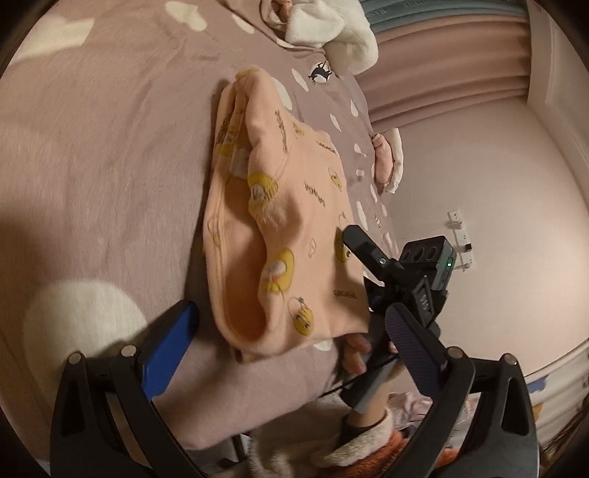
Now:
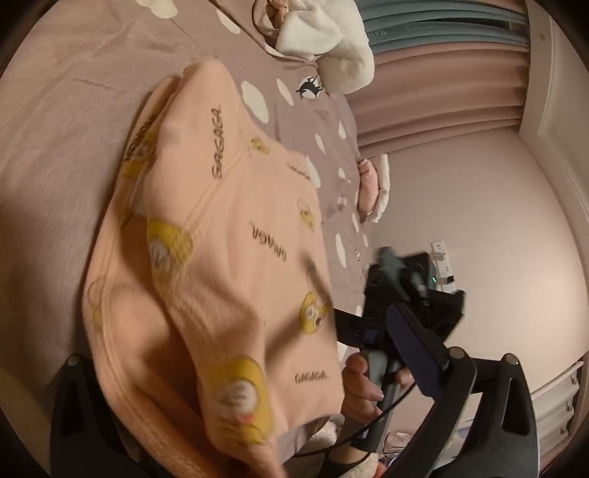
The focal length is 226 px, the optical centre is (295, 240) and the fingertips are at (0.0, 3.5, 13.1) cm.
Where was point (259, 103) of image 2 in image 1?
[284, 94]
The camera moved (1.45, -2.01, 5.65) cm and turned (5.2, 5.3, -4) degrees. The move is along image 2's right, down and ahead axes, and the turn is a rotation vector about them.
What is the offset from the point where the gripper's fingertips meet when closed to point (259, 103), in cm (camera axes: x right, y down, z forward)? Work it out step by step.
Match in image 1: (284, 94)
Lens distortion: too large to triangulate
Depth: about 24.3 cm
Right of the camera: about -4.5 cm
Down from the camera: about -17.1 cm
Offset = (right, down, depth) - fingertips = (-4.5, -17.1, 24.3) - (0.0, 3.5, 13.1) = (-4.5, -20.6, 11.2) cm
Would the fingertips close on that exact spot? no
